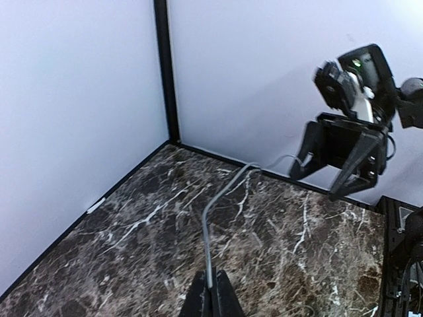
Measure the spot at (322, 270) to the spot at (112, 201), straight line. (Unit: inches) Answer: ~20.9 in
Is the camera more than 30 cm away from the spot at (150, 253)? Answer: Yes
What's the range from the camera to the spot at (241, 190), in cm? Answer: Close to 58.3 cm.
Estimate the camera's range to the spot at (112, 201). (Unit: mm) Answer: Around 562 mm.
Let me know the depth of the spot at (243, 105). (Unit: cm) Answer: It's roughly 61.9 cm from the lens.
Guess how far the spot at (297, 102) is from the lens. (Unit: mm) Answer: Approximately 531 mm.
